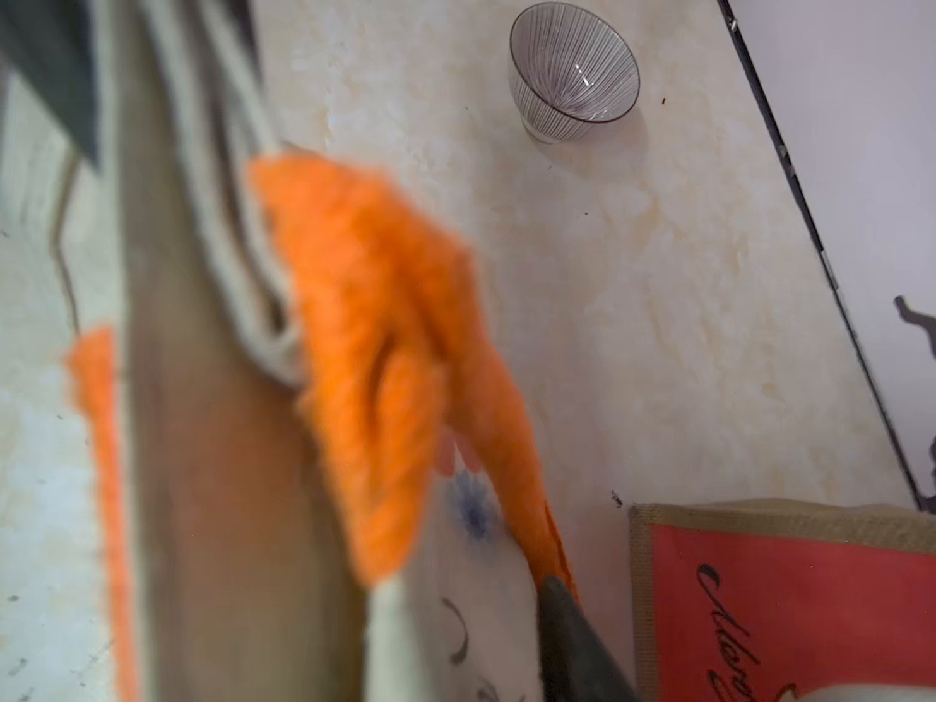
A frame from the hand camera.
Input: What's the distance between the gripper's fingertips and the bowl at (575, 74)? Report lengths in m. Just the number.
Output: 0.425
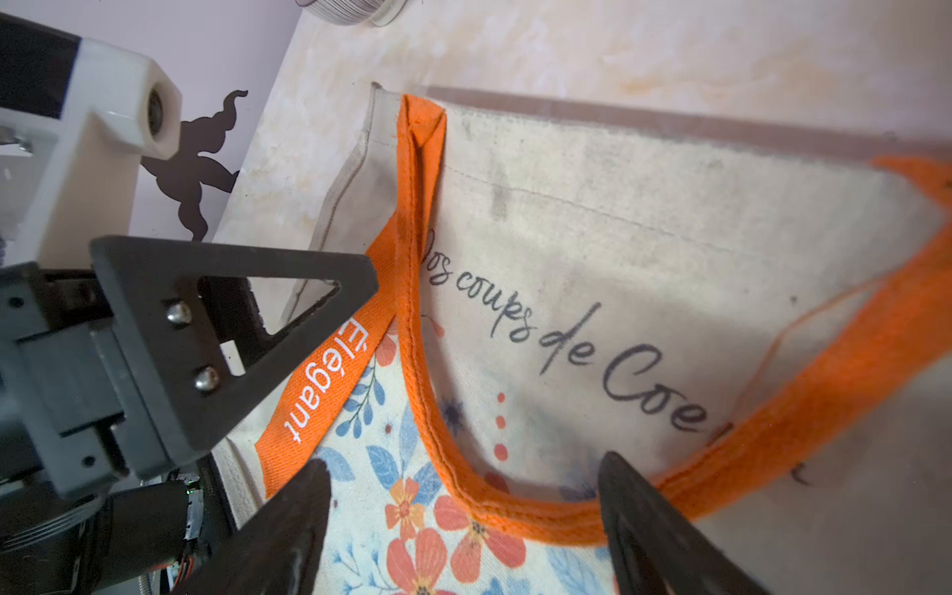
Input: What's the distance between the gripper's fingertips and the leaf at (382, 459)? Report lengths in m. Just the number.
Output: 0.097
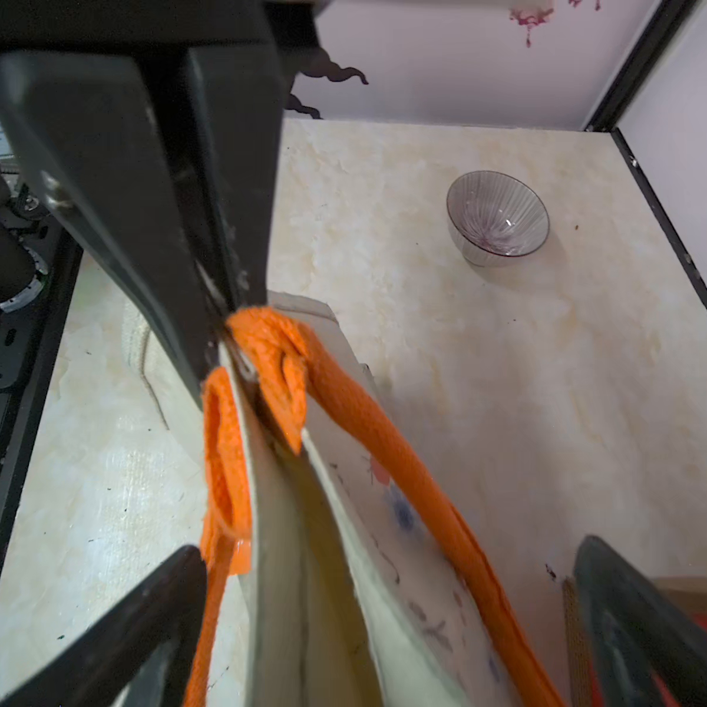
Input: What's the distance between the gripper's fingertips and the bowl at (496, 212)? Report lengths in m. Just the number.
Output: 0.435
